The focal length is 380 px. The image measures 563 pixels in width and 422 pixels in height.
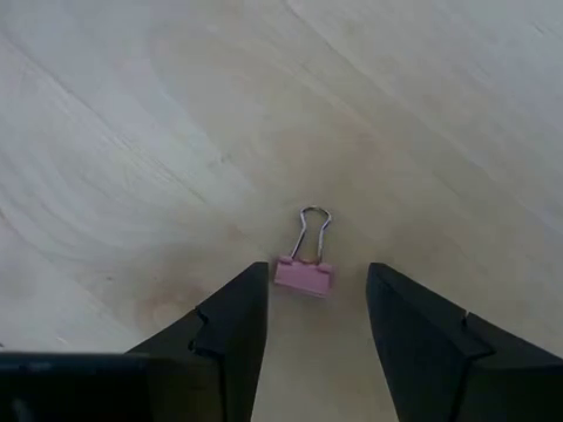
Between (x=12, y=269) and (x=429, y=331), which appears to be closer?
(x=429, y=331)

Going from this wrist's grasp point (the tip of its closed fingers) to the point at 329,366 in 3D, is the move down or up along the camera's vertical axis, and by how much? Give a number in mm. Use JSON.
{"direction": "down", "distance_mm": 28}

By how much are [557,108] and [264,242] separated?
91mm

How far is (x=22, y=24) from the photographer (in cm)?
11.5

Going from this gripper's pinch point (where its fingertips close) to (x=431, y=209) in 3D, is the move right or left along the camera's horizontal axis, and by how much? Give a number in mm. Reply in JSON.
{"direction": "right", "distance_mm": 32}

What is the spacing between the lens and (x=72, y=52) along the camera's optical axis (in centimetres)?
11.4

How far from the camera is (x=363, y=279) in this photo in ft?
0.370

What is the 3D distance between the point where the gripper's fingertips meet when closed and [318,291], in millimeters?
5

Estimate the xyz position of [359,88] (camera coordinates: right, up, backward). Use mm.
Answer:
(22, 35, -108)

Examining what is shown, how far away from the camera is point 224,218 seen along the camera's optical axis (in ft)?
0.377

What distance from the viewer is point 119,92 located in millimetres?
114

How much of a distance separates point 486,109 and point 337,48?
0.045 metres

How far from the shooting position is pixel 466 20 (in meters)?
0.104

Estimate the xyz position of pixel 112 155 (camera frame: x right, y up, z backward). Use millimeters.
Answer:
(-52, 17, -116)

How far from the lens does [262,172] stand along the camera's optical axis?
113 millimetres

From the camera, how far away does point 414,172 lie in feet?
0.357

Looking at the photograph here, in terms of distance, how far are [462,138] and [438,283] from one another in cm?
4.2

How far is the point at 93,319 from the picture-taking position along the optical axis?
12.2 centimetres

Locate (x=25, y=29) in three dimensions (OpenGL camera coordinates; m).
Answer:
(-0.077, 0.055, -0.115)

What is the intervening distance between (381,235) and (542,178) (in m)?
0.047

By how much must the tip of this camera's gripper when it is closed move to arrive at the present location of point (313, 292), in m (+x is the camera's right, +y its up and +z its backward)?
(-0.001, -0.004, -0.004)

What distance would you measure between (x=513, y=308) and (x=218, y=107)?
105 millimetres

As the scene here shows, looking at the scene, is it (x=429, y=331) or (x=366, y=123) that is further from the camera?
(x=366, y=123)

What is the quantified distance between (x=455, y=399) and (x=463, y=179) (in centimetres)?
6.5
